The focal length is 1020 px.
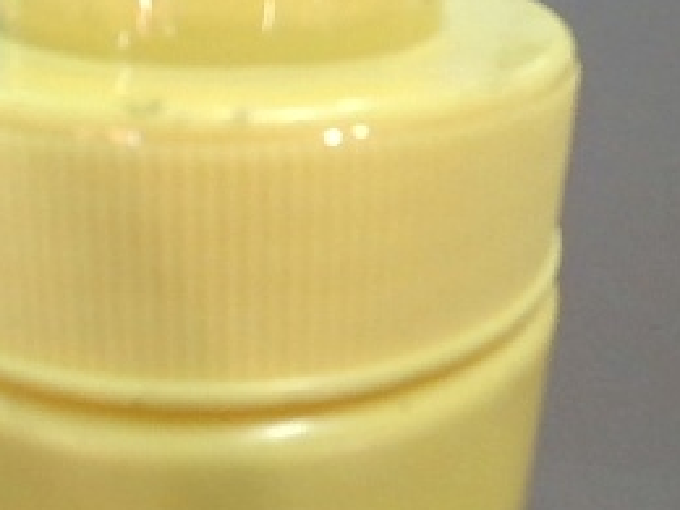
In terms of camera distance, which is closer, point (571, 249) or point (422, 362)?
point (422, 362)

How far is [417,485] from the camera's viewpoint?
81mm

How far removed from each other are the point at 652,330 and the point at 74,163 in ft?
1.28

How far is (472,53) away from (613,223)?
0.40m

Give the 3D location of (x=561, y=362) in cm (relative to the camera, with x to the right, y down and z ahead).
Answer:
(8.8, 4.3, 41.1)

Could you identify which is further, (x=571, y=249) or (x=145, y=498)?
(x=571, y=249)

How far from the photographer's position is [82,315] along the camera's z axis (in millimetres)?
70

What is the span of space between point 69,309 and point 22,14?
0.075 feet

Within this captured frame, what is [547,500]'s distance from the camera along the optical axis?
0.37m

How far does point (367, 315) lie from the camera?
0.242 feet

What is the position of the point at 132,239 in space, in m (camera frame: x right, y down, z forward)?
(-0.014, -0.001, 0.068)

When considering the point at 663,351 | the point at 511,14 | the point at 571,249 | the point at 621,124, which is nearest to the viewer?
the point at 511,14

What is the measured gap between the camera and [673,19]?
58.0 cm

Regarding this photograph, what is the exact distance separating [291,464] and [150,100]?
28mm

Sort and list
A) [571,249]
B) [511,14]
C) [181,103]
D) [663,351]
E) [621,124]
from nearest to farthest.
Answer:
1. [181,103]
2. [511,14]
3. [663,351]
4. [571,249]
5. [621,124]

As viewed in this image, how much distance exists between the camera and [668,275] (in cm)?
44.7

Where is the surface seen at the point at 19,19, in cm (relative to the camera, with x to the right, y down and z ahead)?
(-2.4, -1.8, 7.5)

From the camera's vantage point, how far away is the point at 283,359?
7.3 centimetres

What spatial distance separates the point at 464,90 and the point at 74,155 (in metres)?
0.03

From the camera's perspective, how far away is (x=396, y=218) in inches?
2.83

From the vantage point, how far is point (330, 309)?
0.238 ft

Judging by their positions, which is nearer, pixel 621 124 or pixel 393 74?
pixel 393 74
